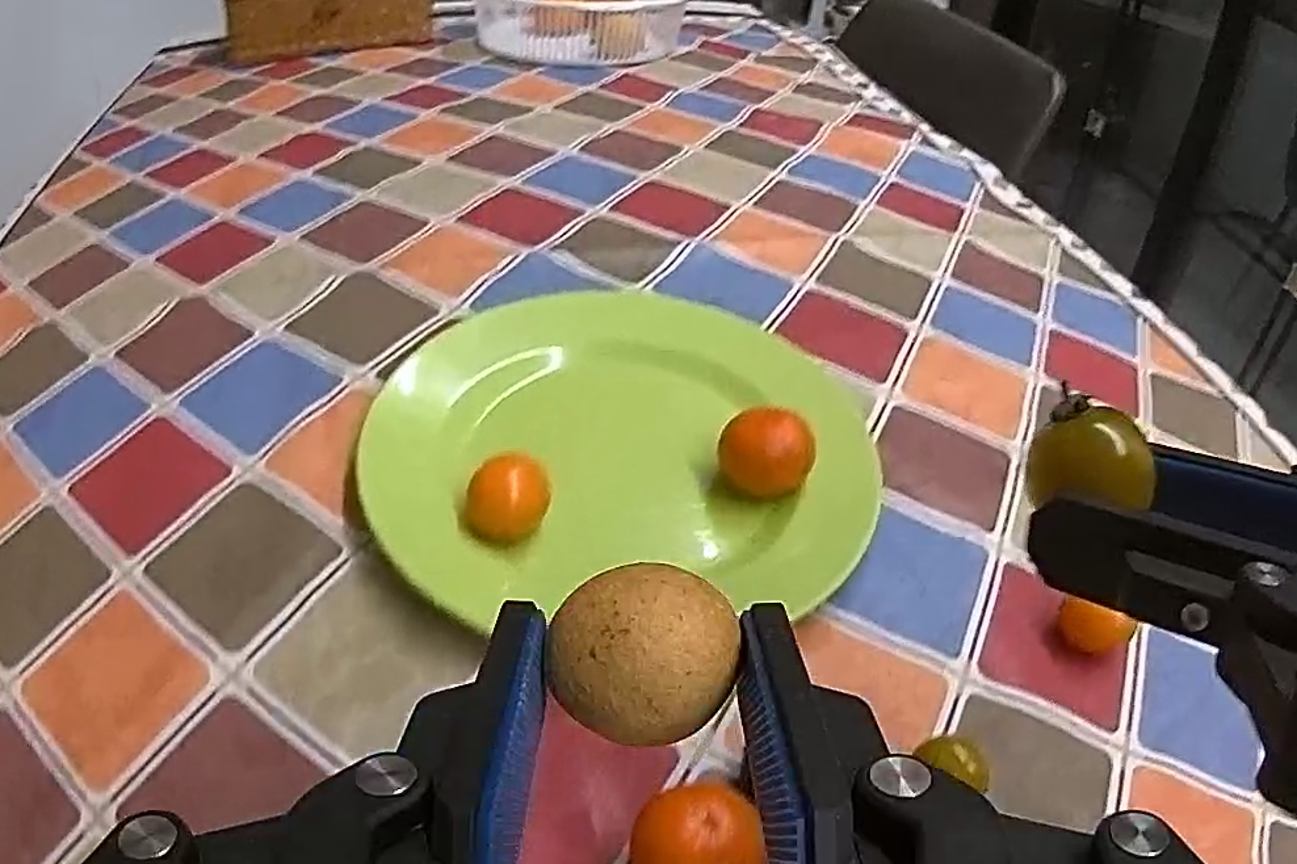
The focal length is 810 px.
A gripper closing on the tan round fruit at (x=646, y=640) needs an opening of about 3 cm.
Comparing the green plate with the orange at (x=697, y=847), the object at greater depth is the green plate.
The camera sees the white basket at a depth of 78 cm.
